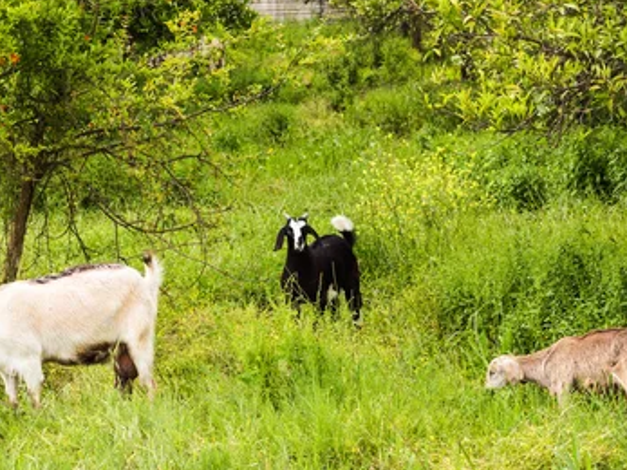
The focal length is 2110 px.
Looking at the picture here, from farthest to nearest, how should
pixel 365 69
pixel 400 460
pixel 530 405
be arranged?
pixel 365 69 > pixel 530 405 > pixel 400 460

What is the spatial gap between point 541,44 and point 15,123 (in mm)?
3997

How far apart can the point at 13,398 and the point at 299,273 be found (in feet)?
18.0

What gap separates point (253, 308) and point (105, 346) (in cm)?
381

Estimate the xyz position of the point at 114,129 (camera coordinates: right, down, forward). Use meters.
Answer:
(-1.47, -0.78, 15.57)

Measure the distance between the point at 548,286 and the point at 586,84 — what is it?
3293 millimetres

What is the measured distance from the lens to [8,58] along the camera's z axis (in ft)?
45.9

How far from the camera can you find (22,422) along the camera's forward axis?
11912 millimetres

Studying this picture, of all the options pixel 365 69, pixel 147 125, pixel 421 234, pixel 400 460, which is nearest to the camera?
pixel 400 460

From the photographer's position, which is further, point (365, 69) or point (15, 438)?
point (365, 69)

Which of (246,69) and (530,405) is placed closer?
(530,405)

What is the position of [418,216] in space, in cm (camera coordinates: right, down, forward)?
(103, -19, 2074)

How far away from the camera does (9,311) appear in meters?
12.5

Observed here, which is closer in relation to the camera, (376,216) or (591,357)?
(591,357)

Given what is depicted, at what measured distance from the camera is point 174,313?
1667 centimetres

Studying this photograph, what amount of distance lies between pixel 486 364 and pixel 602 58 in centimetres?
272

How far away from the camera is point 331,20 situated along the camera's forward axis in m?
50.7

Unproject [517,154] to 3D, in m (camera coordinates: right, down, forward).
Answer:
(2.46, -0.97, 25.38)

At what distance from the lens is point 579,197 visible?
22.9 metres

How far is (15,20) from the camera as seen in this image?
539 inches

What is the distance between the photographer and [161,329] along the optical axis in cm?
1617

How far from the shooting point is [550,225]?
19511mm

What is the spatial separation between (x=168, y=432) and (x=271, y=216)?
544 inches
